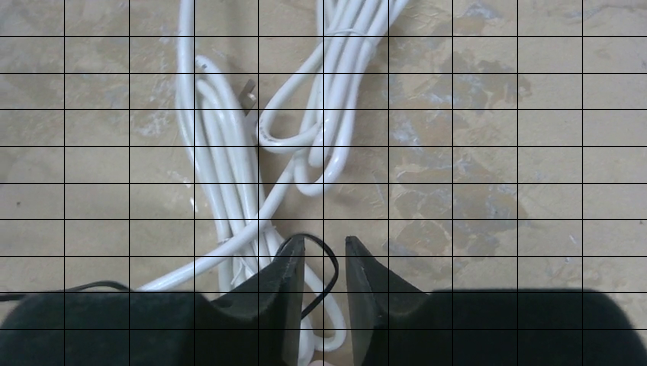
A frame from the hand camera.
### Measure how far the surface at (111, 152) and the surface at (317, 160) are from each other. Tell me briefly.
Around 140 millimetres, point to point.

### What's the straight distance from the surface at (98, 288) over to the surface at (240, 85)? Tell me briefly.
151 millimetres

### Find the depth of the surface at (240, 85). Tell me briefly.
Its depth is about 212 millimetres.

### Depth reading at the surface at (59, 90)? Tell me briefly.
The camera is 211 millimetres from the surface at (59, 90).

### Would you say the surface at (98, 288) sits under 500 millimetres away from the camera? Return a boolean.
True

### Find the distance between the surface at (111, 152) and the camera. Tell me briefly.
The depth is 206 millimetres.

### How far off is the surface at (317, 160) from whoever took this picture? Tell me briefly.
Its depth is about 157 millimetres.

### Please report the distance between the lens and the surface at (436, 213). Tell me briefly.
203 millimetres.

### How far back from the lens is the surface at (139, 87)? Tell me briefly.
It's about 212 millimetres away.

